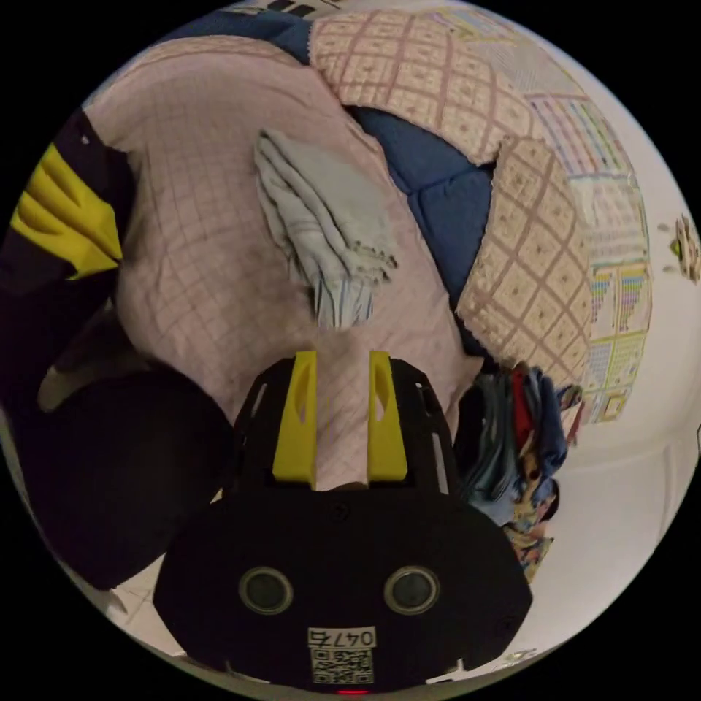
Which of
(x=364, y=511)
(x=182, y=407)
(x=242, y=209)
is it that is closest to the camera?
(x=364, y=511)

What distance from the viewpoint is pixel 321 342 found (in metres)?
0.229

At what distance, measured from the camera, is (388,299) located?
1.124 ft

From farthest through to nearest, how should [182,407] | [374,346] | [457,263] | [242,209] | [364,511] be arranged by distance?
[457,263], [374,346], [242,209], [182,407], [364,511]

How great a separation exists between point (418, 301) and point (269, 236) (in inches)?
13.13

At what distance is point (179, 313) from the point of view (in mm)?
135

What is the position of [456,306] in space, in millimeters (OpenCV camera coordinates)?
(337, -159, 603)

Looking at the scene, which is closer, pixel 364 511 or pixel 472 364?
pixel 364 511

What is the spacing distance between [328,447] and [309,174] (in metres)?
0.320

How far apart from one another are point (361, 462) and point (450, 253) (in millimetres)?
590

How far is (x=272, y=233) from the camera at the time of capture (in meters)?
0.179

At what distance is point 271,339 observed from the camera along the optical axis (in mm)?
186

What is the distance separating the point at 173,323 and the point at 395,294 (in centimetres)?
33.6

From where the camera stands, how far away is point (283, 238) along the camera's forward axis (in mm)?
187

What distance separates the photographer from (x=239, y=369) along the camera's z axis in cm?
16.5

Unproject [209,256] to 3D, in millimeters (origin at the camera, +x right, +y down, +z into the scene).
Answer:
(-129, -89, 146)

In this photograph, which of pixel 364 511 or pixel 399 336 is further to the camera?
pixel 399 336

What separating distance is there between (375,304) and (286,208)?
191 millimetres

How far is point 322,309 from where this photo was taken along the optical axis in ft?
0.647

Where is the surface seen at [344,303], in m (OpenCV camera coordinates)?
(-0.008, -0.051, 0.197)

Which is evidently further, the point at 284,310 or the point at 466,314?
the point at 466,314

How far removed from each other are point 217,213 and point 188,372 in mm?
153

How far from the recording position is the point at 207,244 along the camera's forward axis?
14.3 cm
